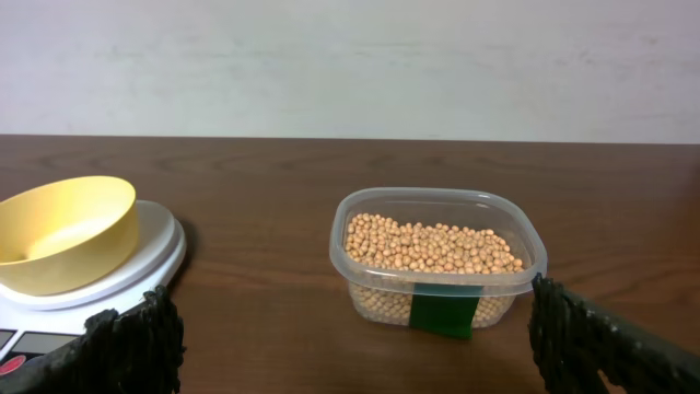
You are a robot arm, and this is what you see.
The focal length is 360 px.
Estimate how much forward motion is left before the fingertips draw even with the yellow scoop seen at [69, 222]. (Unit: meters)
Roughly 0.21 m ahead of the tips.
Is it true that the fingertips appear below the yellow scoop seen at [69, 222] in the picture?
Yes.
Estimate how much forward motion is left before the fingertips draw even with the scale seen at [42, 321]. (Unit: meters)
Roughly 0.13 m ahead of the tips.
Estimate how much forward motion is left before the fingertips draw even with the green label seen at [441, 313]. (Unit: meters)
Roughly 0.13 m ahead of the tips.
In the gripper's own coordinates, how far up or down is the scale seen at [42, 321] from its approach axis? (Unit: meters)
For the arm to point straight at the scale seen at [42, 321], its up/down shift in the end effector's frame is 0.13 m down.
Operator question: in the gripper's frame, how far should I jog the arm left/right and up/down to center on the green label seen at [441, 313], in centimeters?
To line the gripper up with the green label seen at [441, 313] in its own frame, it should move 7 cm right and 12 cm down.
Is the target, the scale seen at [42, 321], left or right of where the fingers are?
From what I can see, left.
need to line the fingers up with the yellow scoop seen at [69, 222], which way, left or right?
Left for the yellow scoop seen at [69, 222].
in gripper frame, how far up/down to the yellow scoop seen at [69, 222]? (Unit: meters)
In the end effector's frame, the vertical correction needed to align with the yellow scoop seen at [69, 222] is 0.09 m down.
